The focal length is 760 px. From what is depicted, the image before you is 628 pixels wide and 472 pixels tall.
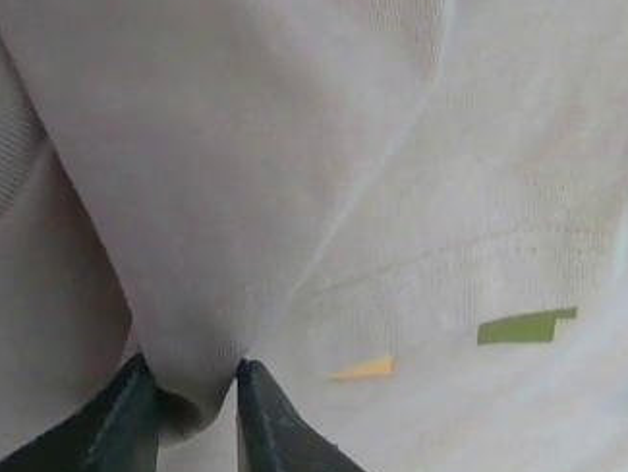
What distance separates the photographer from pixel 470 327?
0.21 metres

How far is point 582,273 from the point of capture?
0.712 ft

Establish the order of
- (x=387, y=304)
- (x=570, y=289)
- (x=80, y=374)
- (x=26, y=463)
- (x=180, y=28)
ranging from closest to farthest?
(x=26, y=463), (x=180, y=28), (x=80, y=374), (x=387, y=304), (x=570, y=289)

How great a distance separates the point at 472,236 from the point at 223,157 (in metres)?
0.08

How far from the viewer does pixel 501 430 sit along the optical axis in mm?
240

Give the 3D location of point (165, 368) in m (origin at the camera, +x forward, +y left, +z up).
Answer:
(0.150, 0.030, -0.027)

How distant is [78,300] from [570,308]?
14.7 cm

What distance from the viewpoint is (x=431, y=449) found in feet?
0.74

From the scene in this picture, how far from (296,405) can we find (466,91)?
94 millimetres

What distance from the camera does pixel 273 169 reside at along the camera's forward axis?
14.7 centimetres

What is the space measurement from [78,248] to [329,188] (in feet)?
0.17

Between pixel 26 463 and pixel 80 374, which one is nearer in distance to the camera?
pixel 26 463

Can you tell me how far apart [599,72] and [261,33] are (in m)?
0.10

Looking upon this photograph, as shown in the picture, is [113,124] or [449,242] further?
[449,242]

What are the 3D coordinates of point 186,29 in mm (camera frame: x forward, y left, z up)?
(129, 22, 35)

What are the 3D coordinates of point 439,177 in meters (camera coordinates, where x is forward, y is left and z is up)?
(0.183, -0.029, 0.014)

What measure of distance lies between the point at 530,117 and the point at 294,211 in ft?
0.23

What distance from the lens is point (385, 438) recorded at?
21.3 centimetres

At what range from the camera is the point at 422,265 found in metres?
0.19

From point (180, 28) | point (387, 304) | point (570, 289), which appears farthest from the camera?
point (570, 289)

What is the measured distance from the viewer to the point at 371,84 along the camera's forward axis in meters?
0.15

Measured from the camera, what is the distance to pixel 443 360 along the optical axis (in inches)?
8.32

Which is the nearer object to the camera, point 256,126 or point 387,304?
point 256,126
